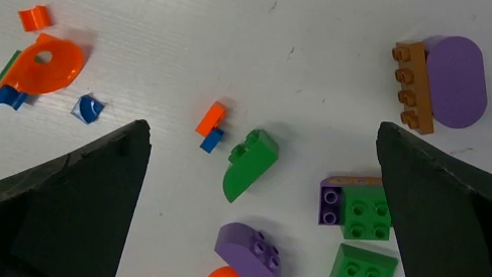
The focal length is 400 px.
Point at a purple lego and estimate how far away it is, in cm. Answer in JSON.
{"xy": [243, 247], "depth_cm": 28.2}
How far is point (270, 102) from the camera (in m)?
0.299
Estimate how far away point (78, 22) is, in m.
0.293
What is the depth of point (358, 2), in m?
0.288
